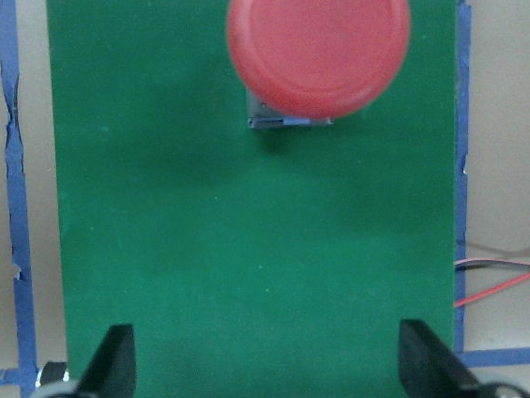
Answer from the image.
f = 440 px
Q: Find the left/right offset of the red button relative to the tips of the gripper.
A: Right: 1.0 centimetres.
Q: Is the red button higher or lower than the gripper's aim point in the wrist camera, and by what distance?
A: Up: 10.3 centimetres.
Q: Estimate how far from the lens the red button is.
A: ~11.0 centimetres.
